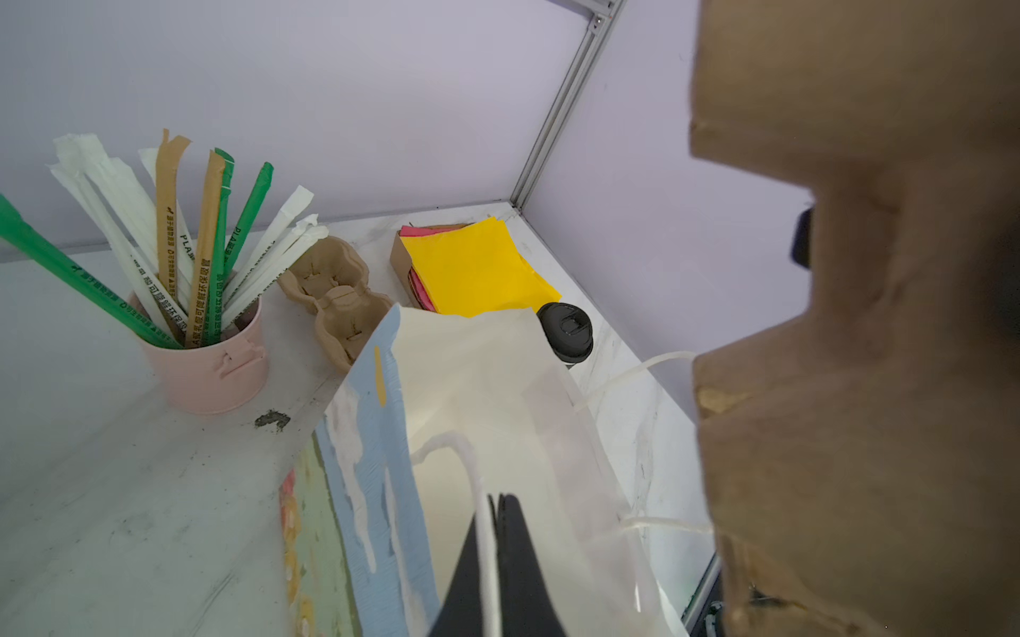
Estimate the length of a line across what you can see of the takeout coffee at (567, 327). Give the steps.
Physical span ≈ 8.3 cm
Edge pixels: (557, 302), (582, 361)
Span in the image = √((582 - 557)² + (361 - 302)²) = 64 px
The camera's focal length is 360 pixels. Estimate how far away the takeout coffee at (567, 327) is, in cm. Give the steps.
Distance from the camera = focal length × physical span / span in the image = 360 × 8.3 / 64 = 46.7 cm
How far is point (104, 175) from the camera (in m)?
0.26
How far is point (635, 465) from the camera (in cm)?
54.5
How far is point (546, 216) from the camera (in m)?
0.87
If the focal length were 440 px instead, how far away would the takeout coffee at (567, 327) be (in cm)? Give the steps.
Distance from the camera = focal length × physical span / span in the image = 440 × 8.3 / 64 = 57.1 cm
